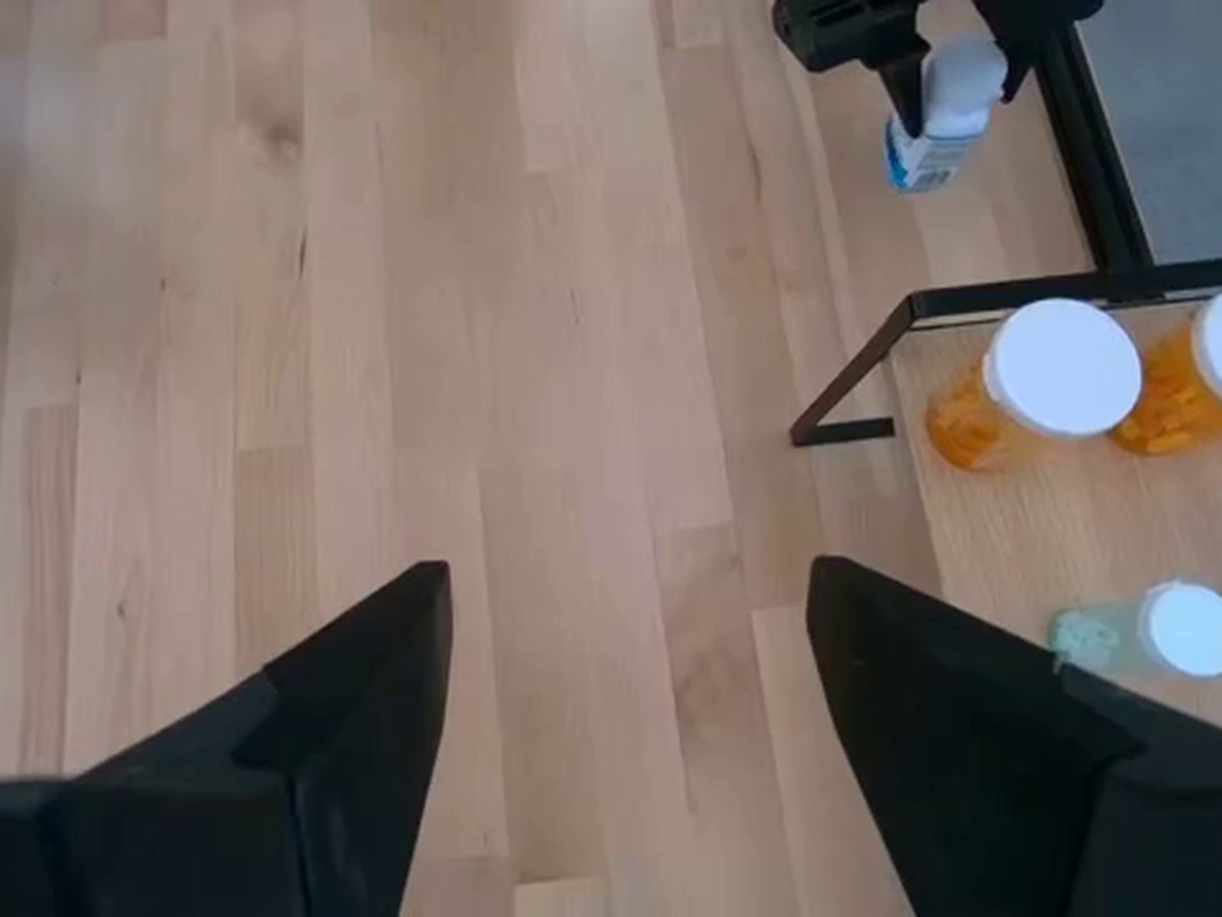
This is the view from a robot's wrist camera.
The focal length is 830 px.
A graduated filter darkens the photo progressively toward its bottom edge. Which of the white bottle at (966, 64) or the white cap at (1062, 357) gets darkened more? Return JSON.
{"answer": "the white cap"}

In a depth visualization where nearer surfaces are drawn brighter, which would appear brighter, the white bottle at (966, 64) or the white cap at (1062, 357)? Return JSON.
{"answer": "the white cap"}

